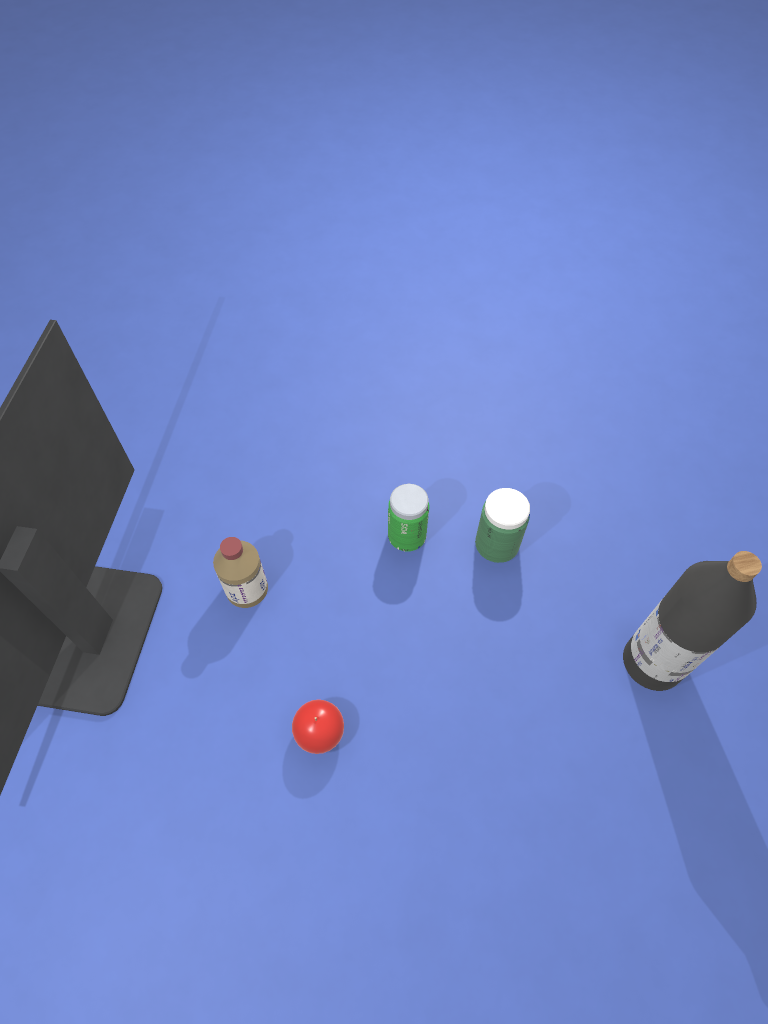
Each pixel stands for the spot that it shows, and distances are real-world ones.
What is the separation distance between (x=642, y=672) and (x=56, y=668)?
83.1cm

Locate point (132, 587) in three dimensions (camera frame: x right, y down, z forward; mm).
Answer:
(-385, 116, 1078)

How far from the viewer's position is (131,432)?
4.091 ft

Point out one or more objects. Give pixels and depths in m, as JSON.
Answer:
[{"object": "jar", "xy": [502, 525], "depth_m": 1.016}, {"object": "bottle", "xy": [693, 621], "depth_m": 0.824}]

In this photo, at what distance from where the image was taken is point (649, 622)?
3.053ft

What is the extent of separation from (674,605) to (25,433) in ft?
2.60

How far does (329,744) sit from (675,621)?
463 mm

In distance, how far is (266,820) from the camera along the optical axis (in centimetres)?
91.5

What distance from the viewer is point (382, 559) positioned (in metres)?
1.11

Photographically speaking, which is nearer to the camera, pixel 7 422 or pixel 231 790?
pixel 7 422

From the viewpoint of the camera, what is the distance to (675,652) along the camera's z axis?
2.929 feet

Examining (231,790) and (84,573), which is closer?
(231,790)

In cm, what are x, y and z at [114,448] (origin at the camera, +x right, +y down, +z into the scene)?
(-39.8, -9.4, 104.0)

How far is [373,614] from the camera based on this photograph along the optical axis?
1066 millimetres

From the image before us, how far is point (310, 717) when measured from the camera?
92.1 centimetres

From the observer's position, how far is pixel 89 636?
98.3 cm

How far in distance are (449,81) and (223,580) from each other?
5.105 feet
